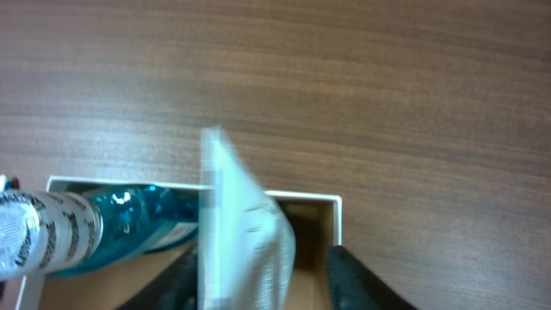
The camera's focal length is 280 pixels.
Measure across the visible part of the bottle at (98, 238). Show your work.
True size ≈ 3.8 cm
Edge pixels: (96, 189), (100, 267)
Size in pixels = sqrt((100 - 96)^2 + (267 - 189)^2) = 78 px
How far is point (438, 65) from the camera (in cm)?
29.6
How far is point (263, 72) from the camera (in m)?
0.301
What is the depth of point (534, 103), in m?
0.283
